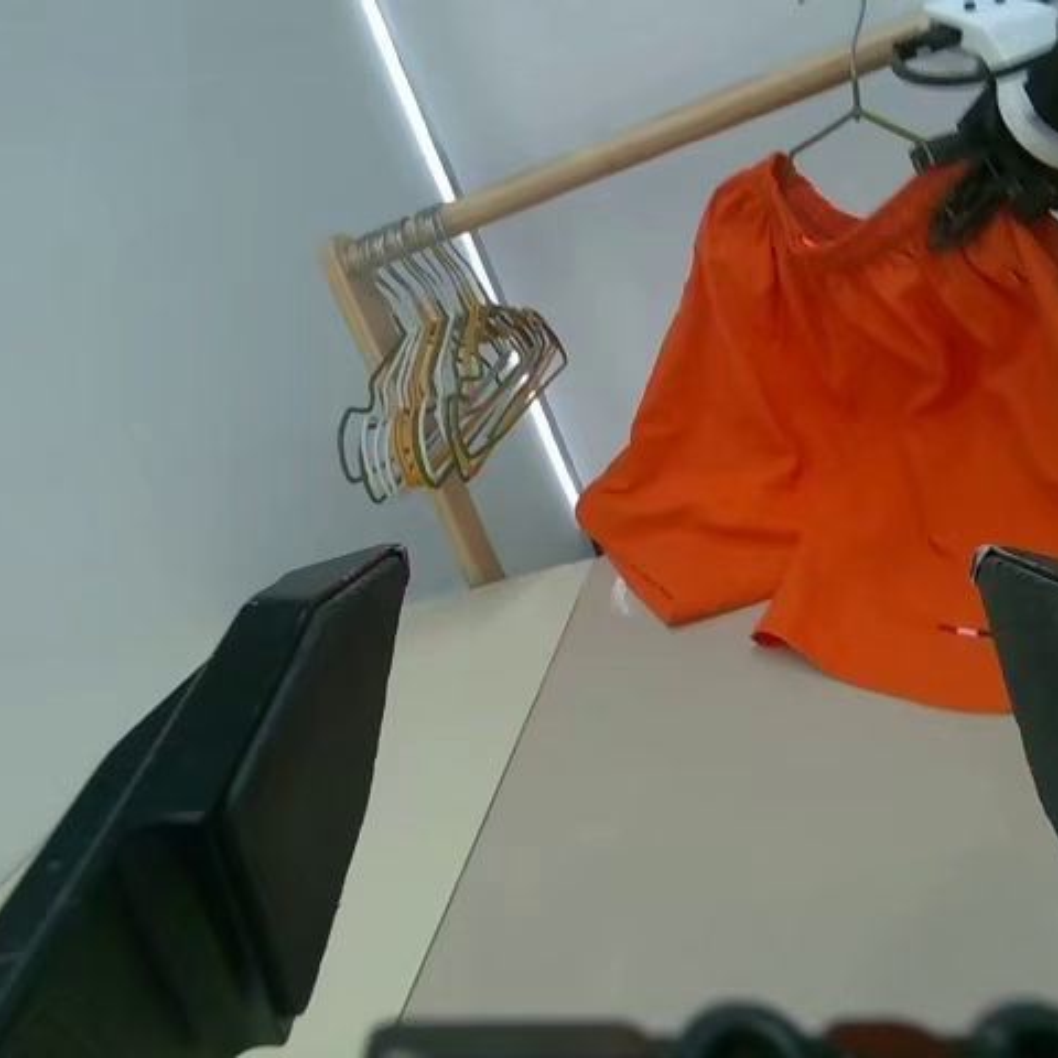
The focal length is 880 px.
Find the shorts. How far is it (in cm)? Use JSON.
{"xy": [873, 441], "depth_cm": 62.0}
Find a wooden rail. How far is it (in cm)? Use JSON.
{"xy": [633, 144], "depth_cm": 68.0}
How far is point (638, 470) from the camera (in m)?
0.714
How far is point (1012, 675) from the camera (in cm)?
9.8
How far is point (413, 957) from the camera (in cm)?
39.0
